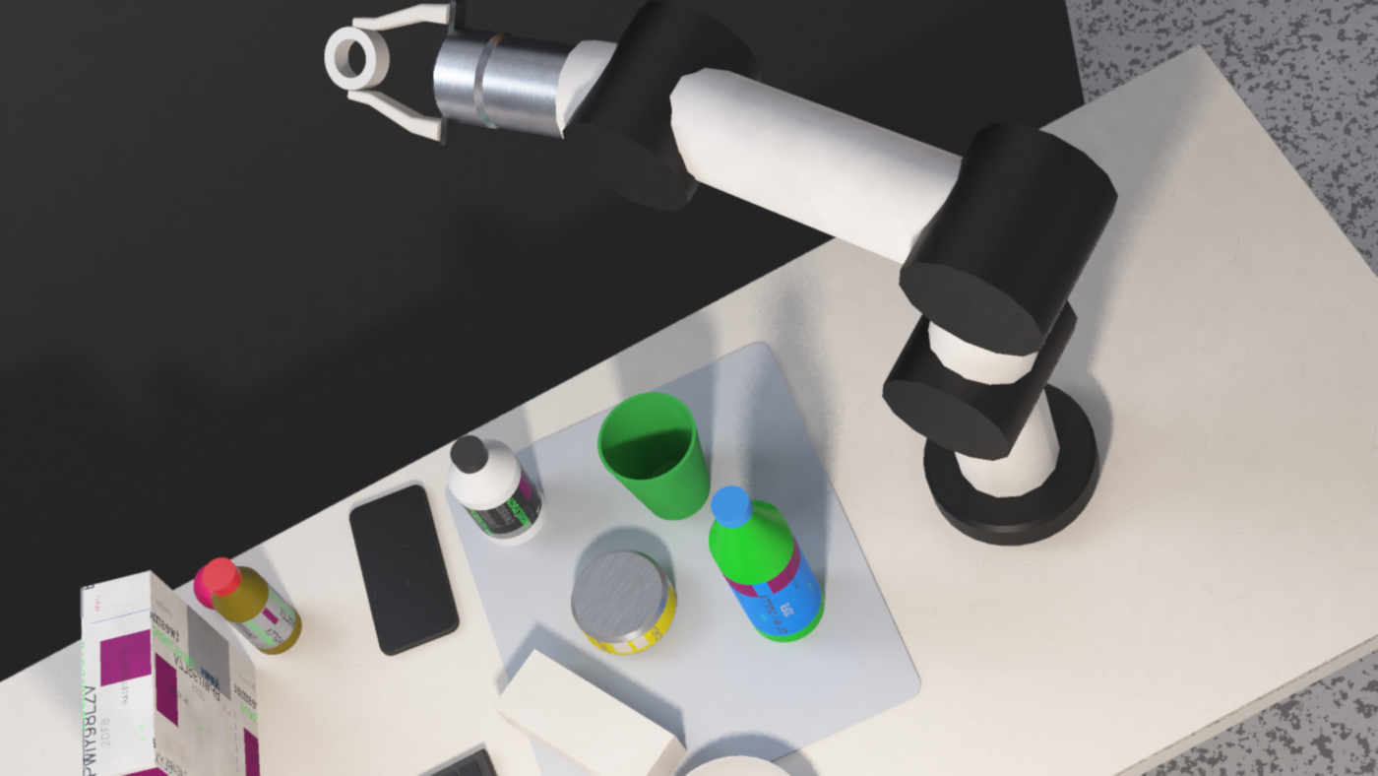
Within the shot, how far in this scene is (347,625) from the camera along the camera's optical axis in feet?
6.834

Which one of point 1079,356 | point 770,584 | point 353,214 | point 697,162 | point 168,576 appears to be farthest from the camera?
point 168,576

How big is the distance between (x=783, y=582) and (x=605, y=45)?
0.442m

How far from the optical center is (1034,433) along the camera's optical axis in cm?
187.4

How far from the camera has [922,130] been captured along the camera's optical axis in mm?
2689

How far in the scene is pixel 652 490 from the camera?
77.72 inches

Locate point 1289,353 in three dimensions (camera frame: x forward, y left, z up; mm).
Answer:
(1978, -501, 29)

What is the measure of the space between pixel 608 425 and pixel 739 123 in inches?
14.63

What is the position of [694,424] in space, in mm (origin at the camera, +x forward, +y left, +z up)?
(1970, -4, -31)

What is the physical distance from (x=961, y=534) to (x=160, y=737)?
667 mm

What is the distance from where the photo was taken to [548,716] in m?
1.944

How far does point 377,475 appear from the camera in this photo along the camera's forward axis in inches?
109.15

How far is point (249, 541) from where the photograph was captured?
2.769 metres

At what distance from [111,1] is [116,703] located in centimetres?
61.6

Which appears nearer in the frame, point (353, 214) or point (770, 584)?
point (770, 584)

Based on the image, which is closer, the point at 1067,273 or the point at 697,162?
the point at 1067,273

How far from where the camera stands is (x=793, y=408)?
2.070 m
